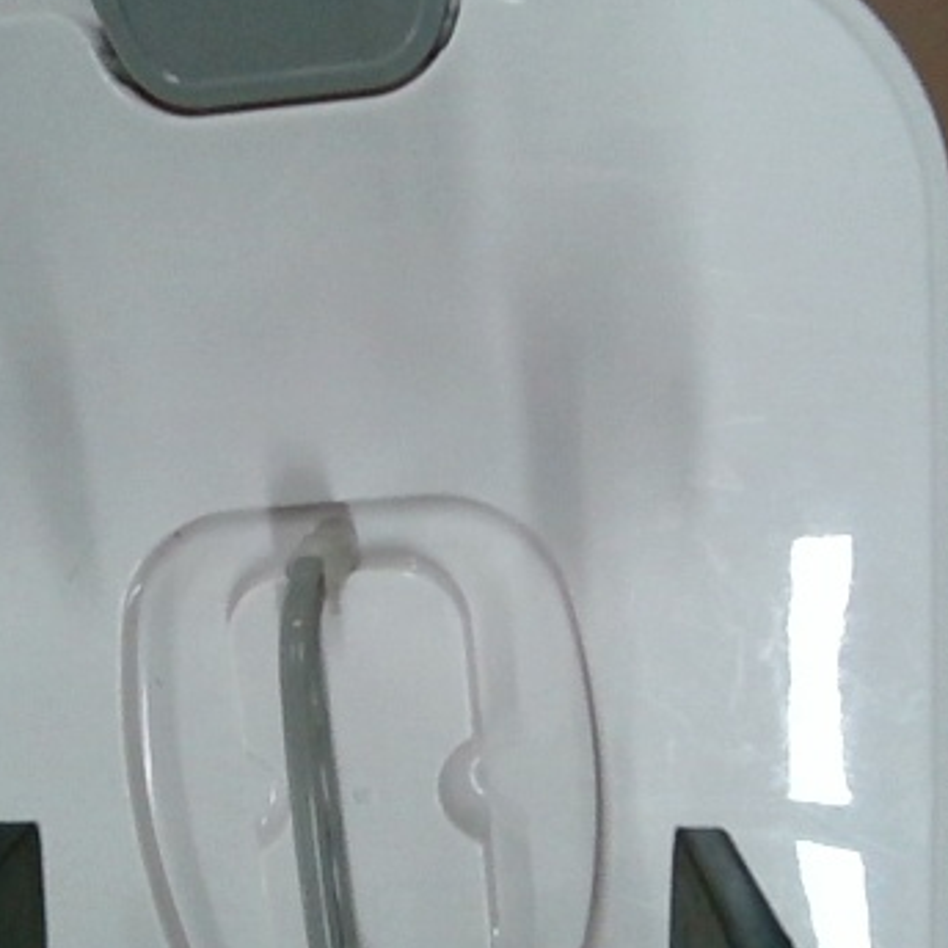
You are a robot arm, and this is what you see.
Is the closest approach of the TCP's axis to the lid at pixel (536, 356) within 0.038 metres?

no

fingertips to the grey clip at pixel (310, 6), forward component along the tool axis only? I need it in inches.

It's 1.2 inches.

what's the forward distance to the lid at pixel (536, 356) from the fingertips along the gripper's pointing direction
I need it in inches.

That'd be 1.5 inches.

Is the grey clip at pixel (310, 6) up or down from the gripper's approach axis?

The gripper should go up.

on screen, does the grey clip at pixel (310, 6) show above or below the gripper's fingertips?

The grey clip at pixel (310, 6) appears above the gripper's fingertips in the image.

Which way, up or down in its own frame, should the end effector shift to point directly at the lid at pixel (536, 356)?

Move the gripper up.

